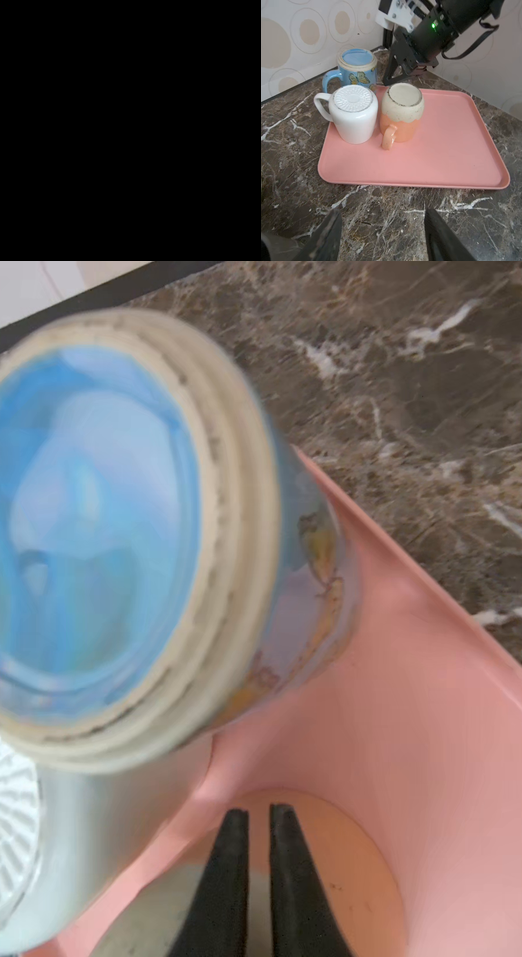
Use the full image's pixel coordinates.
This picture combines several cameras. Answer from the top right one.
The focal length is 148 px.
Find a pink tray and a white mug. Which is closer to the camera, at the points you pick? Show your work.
Pink tray: at (437, 160), depth ≈ 31.7 cm
White mug: at (354, 114), depth ≈ 25.7 cm
Compare the depths: 25.7 < 31.7
Closer to the camera: white mug
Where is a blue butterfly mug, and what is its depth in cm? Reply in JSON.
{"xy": [356, 66], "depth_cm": 29.1}
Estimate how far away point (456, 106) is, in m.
0.42
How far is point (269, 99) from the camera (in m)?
0.40
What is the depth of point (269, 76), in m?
0.39
